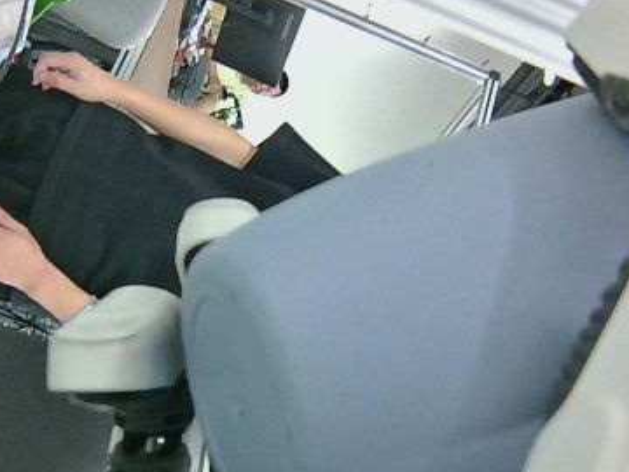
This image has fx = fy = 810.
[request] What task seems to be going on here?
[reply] No clear handling task can be seen, just a person in the room who appears to be seated.
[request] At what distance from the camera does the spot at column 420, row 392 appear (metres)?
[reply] 0.097 m.
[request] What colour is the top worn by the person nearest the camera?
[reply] Black
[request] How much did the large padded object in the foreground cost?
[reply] I can't tell its cost from the photo.
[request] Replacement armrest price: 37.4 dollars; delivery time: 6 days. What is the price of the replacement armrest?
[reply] The replacement armrest costs 37.4 dollars.
